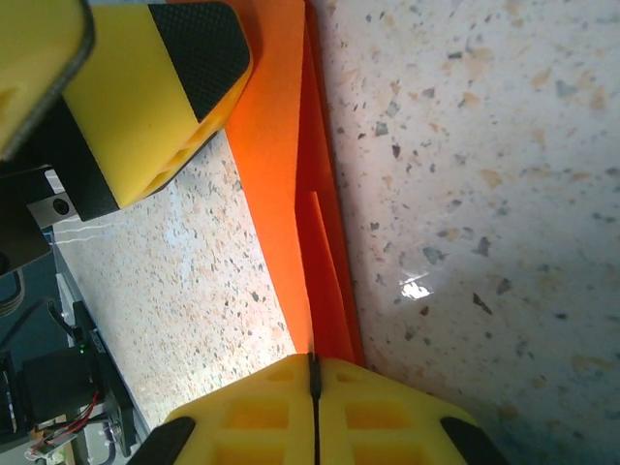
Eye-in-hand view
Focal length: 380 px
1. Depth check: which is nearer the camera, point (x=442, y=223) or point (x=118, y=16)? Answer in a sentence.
Between point (x=442, y=223) and point (x=118, y=16), the one more in the foreground is point (x=442, y=223).
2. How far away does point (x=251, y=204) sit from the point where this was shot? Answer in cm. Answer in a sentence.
Point (x=251, y=204) has a depth from the camera of 11.4 centimetres.
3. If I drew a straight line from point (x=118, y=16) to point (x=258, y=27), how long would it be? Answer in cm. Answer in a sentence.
The direct distance between point (x=118, y=16) and point (x=258, y=27) works out to 3.4 centimetres.
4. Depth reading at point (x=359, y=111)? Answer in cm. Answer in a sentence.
In this image, the depth of point (x=359, y=111) is roughly 7.9 centimetres.
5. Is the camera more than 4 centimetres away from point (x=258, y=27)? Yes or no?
Yes.
